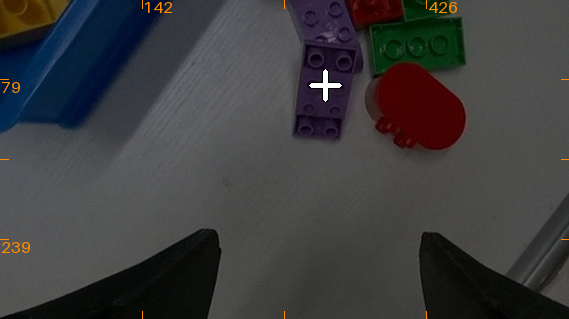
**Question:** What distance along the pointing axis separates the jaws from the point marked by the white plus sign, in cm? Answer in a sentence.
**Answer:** Looking down the gripper's axis, the fingertips are behind the point marked by the white plus sign by 13.6 cm.

